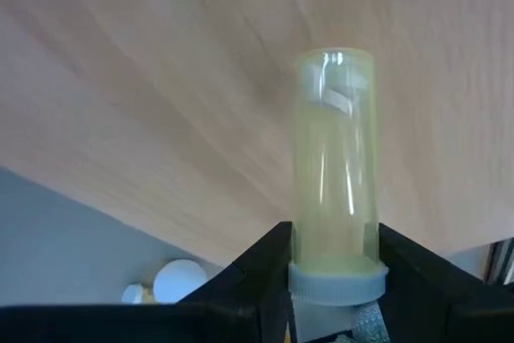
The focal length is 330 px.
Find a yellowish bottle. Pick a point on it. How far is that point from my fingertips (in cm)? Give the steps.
Where the fingertips would meet: pixel (332, 236), depth ≈ 11.0 cm
Yellowish bottle: pixel (335, 167), depth ≈ 8.3 cm
Ahead = object depth - fingertip depth = 8.3 - 11.0 = -2.7 cm
Right of the fingertips ≈ -0.2 cm
Down from the fingertips ≈ -2.2 cm
Straight-line distance = √(ahead² + right² + down²) = √((-2.7)² + (-0.2)² + (-2.2)²) = 3.5 cm
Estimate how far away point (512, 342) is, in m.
0.04
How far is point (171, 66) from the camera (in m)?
0.09
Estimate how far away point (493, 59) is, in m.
0.10
